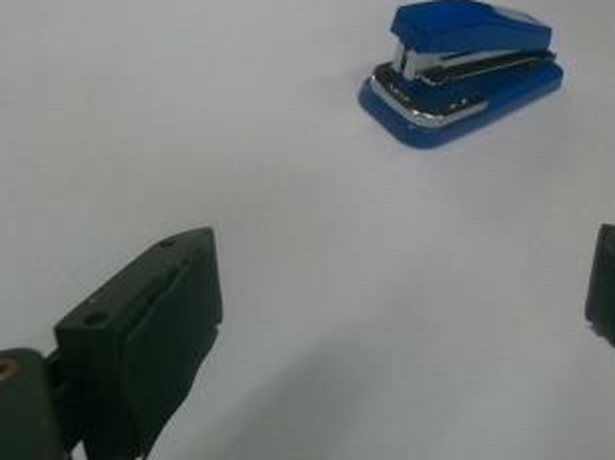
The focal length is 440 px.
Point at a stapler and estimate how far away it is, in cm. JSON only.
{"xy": [473, 67], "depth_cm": 23.4}
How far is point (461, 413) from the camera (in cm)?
13.9
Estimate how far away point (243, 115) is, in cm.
22.3
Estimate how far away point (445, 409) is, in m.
0.139
